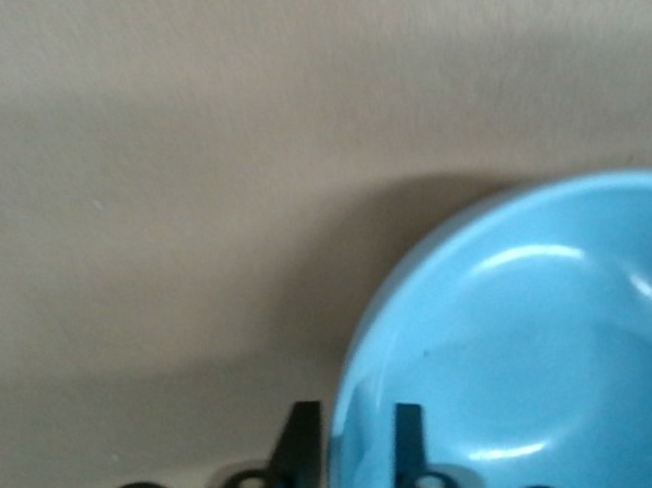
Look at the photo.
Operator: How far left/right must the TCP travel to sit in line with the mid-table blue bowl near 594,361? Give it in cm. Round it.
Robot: right: 7
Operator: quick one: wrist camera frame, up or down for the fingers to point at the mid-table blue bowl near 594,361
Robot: up
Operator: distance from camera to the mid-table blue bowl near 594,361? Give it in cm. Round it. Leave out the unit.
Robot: 19
